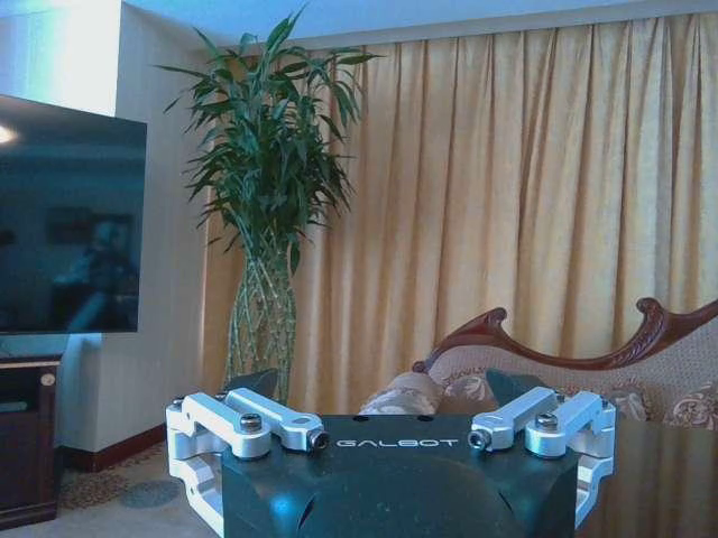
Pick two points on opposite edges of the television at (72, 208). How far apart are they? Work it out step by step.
Actual size ≈ 94.1 cm
Edge pixels: (72, 110), (72, 333)
Size in the image = 333 − 110 = 223 px
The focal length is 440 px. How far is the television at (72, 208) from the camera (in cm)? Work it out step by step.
Depth = focal length × actual size ÷ size in the image = 440 × 94.1 ÷ 223 = 185.7 cm
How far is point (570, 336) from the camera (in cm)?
227.1
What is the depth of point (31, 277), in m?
1.761
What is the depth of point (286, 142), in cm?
188.7
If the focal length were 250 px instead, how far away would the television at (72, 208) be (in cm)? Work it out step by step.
Depth = focal length × actual size ÷ size in the image = 250 × 94.1 ÷ 223 = 105.5 cm
